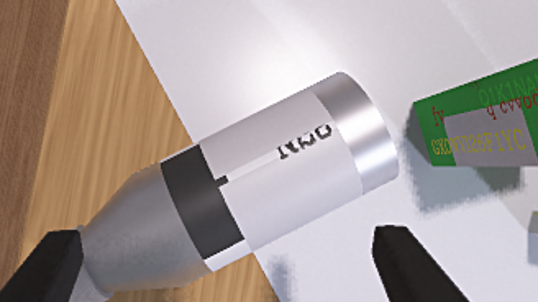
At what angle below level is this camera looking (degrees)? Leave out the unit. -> 85
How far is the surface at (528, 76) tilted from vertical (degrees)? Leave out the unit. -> 0
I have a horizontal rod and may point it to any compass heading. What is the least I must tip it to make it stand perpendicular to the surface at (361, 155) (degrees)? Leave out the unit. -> 70
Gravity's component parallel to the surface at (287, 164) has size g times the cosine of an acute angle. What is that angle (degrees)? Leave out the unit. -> 88
